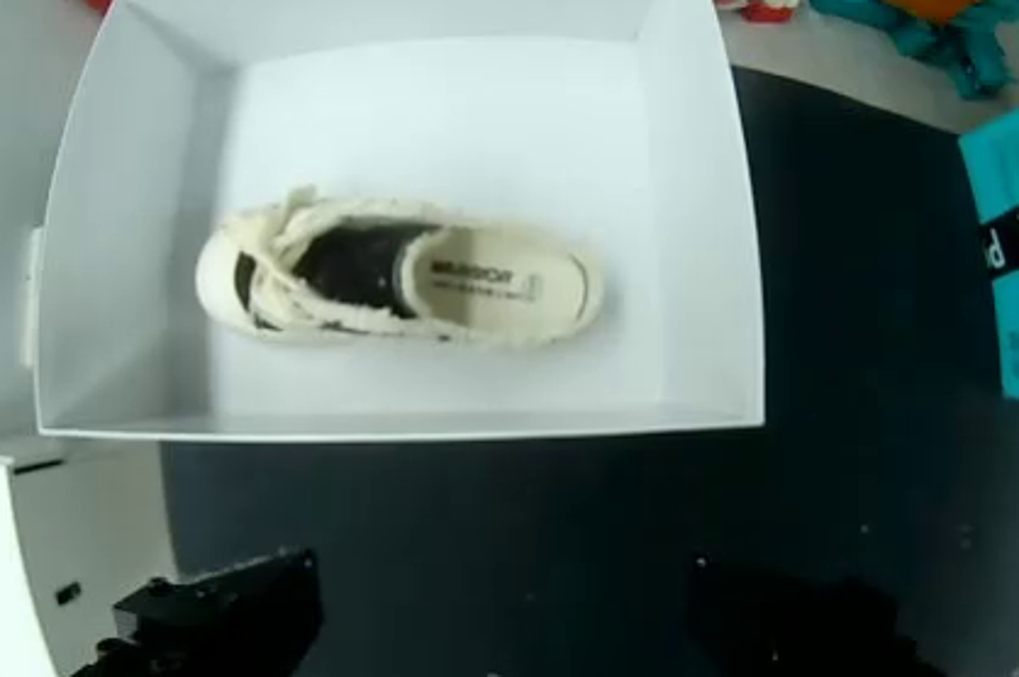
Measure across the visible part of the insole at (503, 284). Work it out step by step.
True size: about 6.3 cm
Opposite edges: (496, 332), (511, 234)
Apparent size = sqrt((511 - 496)^2 + (332 - 234)^2) = 99 px
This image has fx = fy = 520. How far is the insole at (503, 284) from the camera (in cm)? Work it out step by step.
Distance = focal length * true size / apparent size = 520 * 6.3 / 99 = 33.1 cm
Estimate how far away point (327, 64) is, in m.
0.340
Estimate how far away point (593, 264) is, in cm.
30.1
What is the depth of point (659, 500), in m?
0.346
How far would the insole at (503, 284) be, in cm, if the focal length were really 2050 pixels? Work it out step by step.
Distance = focal length * true size / apparent size = 2050 * 6.3 / 99 = 130.5 cm
